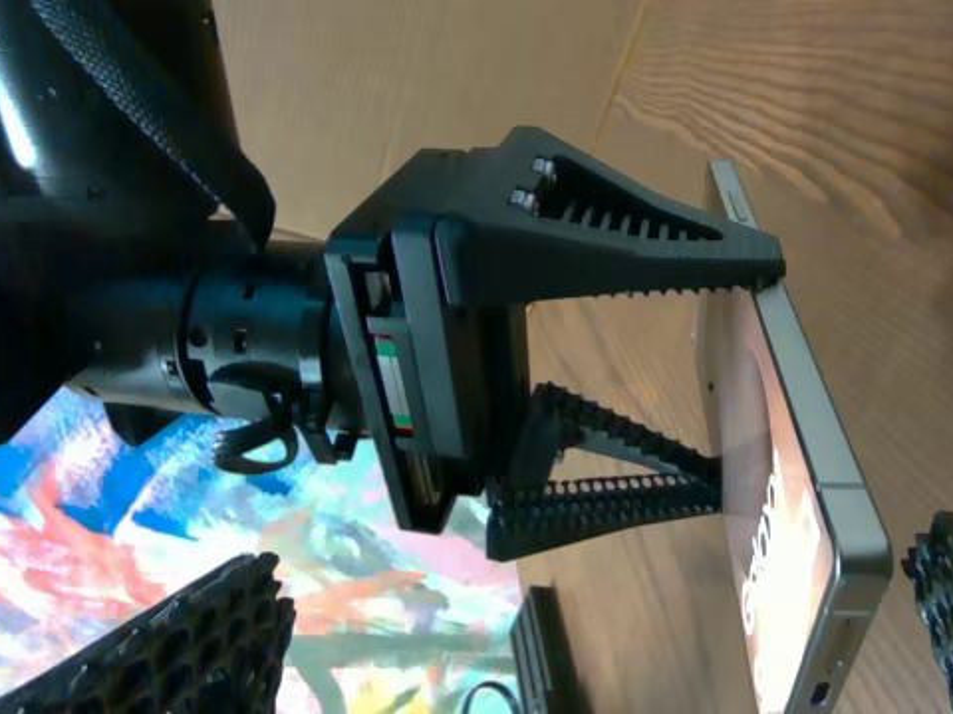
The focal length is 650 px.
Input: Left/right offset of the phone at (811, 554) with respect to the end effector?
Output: Roughly 3.7 centimeters right.
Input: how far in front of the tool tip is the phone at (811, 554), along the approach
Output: Looks like 0.7 centimeters.
